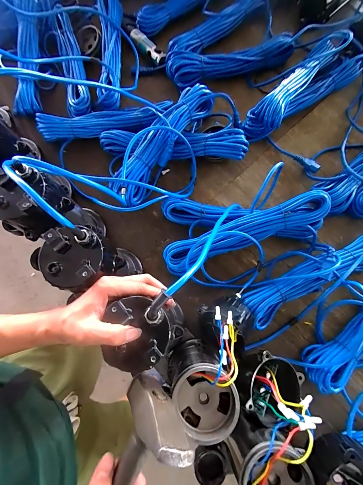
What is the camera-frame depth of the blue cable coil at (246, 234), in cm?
50.4
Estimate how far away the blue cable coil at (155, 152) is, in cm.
54.8
